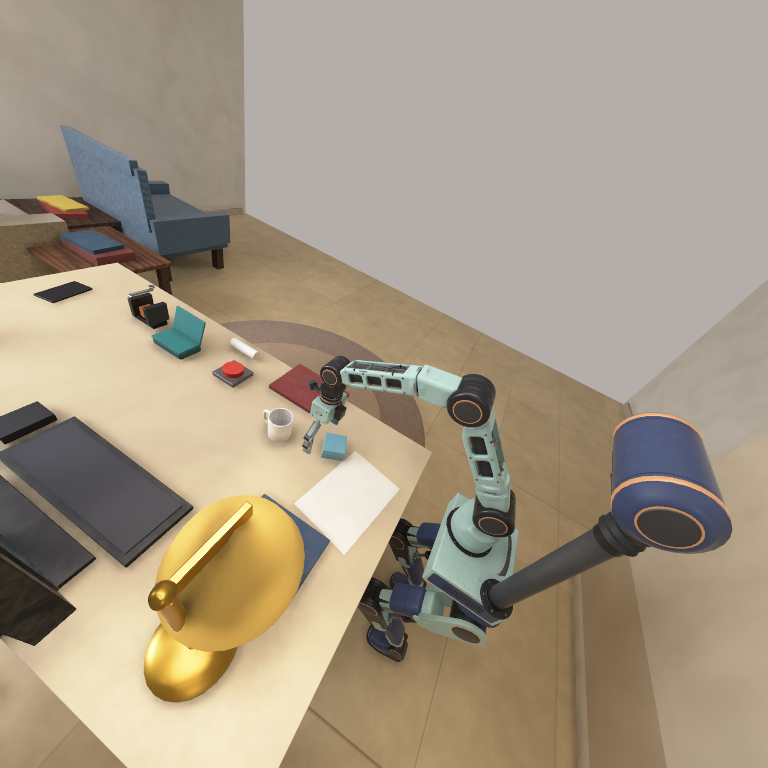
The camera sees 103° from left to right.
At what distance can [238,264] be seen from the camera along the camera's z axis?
3.56 metres

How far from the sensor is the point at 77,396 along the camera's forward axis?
1.02 metres

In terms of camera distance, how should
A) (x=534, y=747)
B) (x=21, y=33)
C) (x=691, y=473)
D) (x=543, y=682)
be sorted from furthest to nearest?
(x=21, y=33) > (x=543, y=682) > (x=534, y=747) > (x=691, y=473)

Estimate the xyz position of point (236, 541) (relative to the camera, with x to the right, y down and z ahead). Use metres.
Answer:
(-0.254, 0.272, 0.525)

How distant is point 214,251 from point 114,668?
3.52m

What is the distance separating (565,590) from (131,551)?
2.18m

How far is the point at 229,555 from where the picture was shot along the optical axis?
1.705 ft

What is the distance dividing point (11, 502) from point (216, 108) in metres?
4.82

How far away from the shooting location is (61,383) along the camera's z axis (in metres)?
1.03

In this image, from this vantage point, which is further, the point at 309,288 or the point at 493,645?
the point at 309,288

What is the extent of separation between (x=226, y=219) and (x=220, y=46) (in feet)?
7.20

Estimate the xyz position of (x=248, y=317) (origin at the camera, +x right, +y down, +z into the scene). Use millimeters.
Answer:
(-1283, -630, 2882)

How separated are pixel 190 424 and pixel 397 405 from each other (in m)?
1.69

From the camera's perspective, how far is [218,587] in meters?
0.51

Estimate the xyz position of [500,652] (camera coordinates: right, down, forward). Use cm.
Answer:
(57.4, 132.2, 149.9)

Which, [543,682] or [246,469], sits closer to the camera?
[246,469]

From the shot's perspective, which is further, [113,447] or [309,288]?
[309,288]

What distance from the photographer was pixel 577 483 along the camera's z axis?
2512 millimetres

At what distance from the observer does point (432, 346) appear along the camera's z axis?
3.46 metres

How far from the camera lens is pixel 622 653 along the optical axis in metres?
1.36

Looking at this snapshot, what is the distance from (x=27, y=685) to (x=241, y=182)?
17.539 ft

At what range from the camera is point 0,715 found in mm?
985

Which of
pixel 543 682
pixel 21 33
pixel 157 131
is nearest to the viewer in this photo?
pixel 543 682
